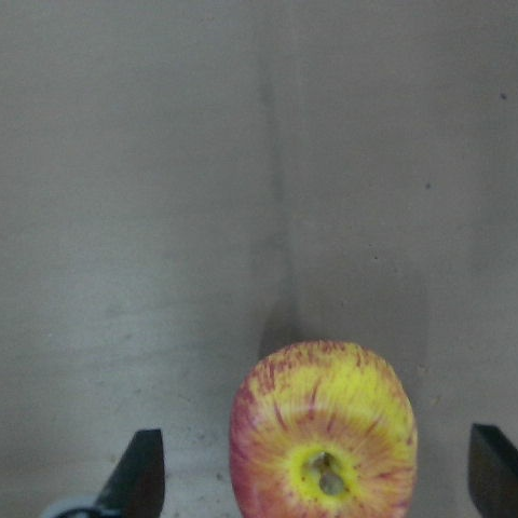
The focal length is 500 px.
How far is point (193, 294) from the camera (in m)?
0.21
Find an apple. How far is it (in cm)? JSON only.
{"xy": [323, 439], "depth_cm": 15.1}
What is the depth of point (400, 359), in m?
0.21
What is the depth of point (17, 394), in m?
0.22
